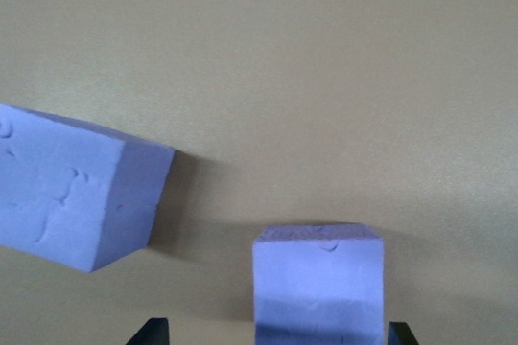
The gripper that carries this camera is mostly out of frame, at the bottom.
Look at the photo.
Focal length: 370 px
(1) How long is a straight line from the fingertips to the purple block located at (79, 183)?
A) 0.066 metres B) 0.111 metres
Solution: B
